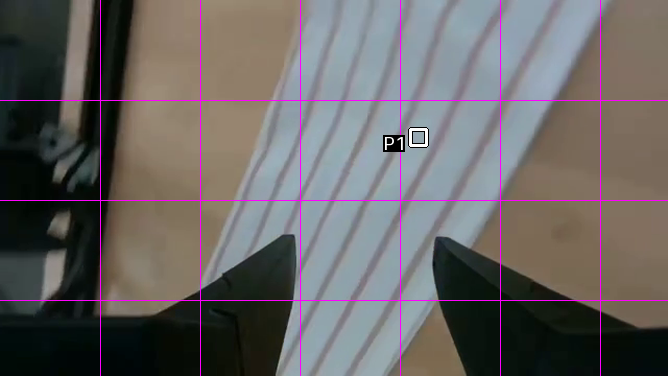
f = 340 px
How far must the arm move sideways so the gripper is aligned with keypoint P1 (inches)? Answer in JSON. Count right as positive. {"right_in": 2.3}
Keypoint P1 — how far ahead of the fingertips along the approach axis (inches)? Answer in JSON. {"answer_in": 7.3}
